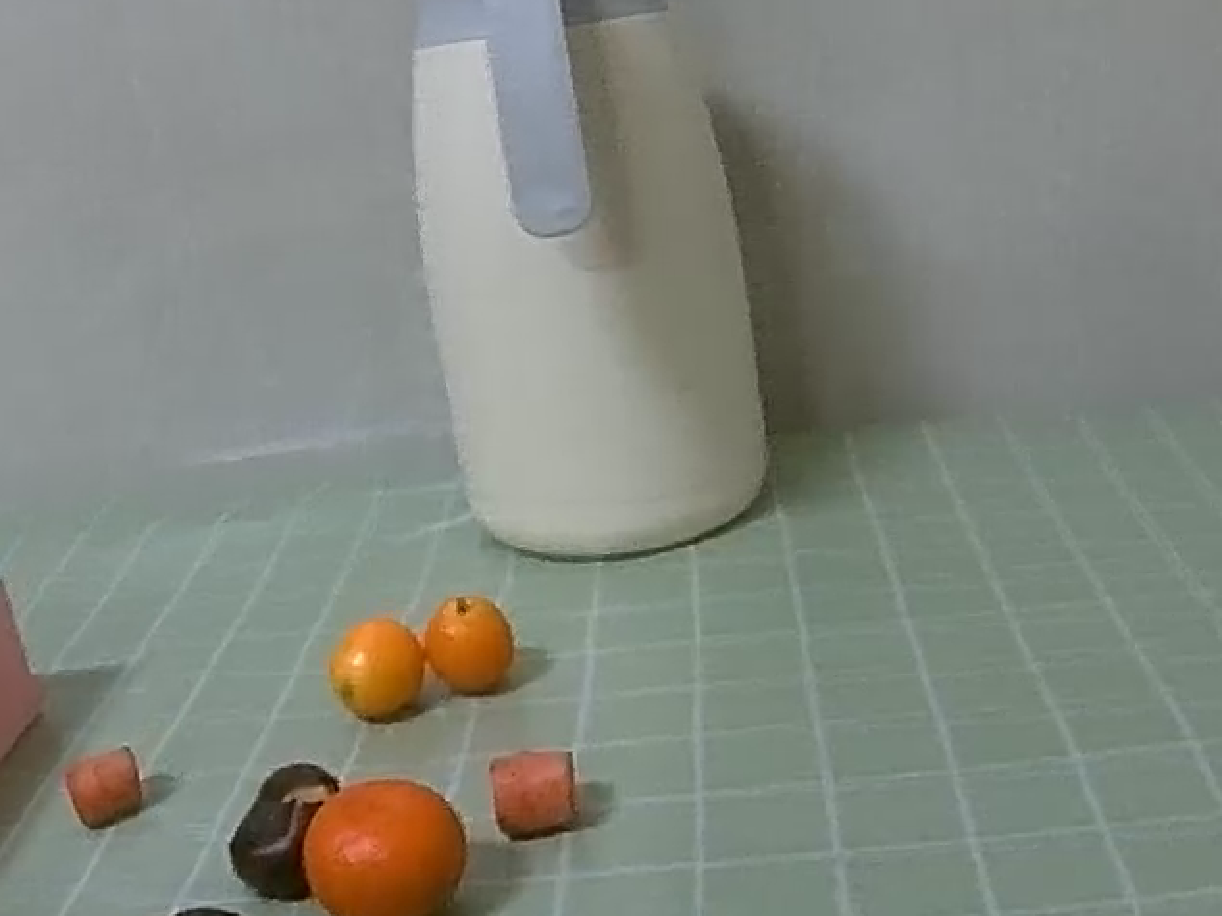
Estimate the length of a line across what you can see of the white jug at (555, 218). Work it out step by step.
Actual span ≈ 12.1 cm
Edge pixels: (420, 239), (728, 193)
Span in the image = sqrt((728 - 420)^2 + (239 - 193)^2) = 311 px
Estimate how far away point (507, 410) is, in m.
0.56
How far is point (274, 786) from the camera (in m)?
0.41
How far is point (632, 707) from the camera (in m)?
0.46
